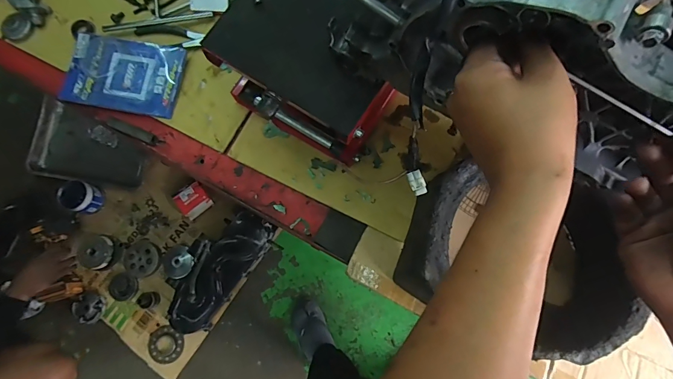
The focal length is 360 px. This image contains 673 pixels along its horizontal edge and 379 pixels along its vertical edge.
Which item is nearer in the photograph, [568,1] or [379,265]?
[568,1]

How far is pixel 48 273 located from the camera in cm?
115.2

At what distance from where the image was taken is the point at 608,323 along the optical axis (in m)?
0.52

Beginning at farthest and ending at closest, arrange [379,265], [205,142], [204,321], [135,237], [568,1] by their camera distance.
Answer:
1. [135,237]
2. [204,321]
3. [205,142]
4. [379,265]
5. [568,1]

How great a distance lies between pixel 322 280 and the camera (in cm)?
124.1

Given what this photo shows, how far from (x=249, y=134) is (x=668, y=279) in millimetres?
547

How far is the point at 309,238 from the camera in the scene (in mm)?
577

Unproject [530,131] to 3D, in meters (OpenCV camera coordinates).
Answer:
(0.127, -0.038, 0.237)

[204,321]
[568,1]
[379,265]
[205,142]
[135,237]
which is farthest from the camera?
[135,237]

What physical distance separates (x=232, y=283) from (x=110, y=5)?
0.85 metres

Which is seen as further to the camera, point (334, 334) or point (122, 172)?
point (122, 172)

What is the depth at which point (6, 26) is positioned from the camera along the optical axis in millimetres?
670

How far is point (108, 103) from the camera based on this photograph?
2.064 ft

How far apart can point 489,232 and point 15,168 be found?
1.80 meters

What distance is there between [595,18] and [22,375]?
1.41 metres

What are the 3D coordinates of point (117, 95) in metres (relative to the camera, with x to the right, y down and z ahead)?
(-0.376, -0.162, 0.628)

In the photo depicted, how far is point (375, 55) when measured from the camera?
392mm

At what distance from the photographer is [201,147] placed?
61.8cm

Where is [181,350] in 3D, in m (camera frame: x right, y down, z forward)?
(-0.513, 0.533, 1.209)

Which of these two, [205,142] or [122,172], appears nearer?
[205,142]

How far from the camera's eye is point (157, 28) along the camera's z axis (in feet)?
2.17

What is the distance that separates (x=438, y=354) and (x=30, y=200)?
1.58 metres

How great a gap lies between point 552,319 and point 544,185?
0.39 meters
